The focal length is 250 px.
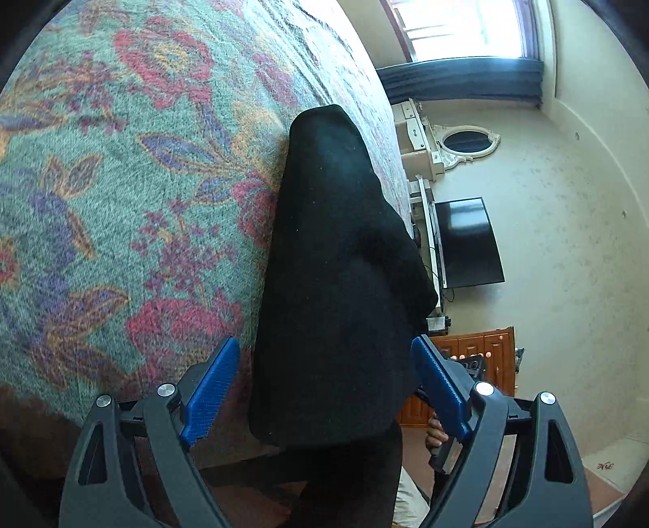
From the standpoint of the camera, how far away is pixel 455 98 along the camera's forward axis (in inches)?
93.76

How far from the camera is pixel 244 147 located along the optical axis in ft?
0.48

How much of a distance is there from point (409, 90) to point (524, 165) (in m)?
1.70

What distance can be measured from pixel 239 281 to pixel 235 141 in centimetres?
9.0

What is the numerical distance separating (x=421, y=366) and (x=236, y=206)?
133 mm

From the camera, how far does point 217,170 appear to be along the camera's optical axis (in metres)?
0.12

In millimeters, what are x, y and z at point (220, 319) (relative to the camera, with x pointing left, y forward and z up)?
(54, 119, -25)

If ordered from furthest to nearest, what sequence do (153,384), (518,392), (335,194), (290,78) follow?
1. (518,392)
2. (290,78)
3. (335,194)
4. (153,384)

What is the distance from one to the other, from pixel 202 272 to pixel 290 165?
10.8 centimetres

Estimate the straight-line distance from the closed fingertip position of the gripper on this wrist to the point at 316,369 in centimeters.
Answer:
1.9

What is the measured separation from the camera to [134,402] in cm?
6.1

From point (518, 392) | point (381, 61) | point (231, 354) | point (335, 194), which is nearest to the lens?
point (231, 354)

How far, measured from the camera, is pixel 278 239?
154 mm

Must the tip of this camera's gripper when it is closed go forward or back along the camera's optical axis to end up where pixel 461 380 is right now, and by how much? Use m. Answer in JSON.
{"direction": "back", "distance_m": 0.053}

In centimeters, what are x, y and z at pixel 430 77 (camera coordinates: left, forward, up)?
(-132.2, 218.6, 239.4)

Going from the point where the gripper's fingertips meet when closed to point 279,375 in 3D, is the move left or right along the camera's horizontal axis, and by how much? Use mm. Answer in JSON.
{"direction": "left", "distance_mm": 22}

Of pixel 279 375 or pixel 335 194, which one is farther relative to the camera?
pixel 335 194

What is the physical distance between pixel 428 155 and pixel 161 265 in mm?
2586

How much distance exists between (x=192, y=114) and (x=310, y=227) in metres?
0.10

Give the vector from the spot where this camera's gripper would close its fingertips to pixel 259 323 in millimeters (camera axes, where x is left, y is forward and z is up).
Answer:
(37, 6, 4)

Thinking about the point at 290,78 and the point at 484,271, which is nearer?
the point at 290,78

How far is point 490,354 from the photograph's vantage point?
1335 mm

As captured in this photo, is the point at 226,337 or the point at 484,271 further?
the point at 484,271

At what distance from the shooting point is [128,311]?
7.3 centimetres

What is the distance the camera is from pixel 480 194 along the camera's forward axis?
2137 millimetres

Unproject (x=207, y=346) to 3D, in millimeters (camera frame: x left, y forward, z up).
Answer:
(58, 109, -37)

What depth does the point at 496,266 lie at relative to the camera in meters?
1.61
